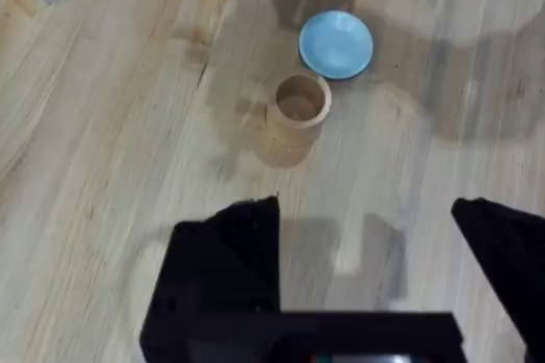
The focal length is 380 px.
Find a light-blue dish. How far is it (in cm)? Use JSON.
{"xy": [336, 35], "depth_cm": 41.2}
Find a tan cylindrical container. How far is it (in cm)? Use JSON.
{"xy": [298, 108], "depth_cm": 38.5}
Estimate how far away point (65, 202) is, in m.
0.362
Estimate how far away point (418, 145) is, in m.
0.397
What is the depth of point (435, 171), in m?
0.393
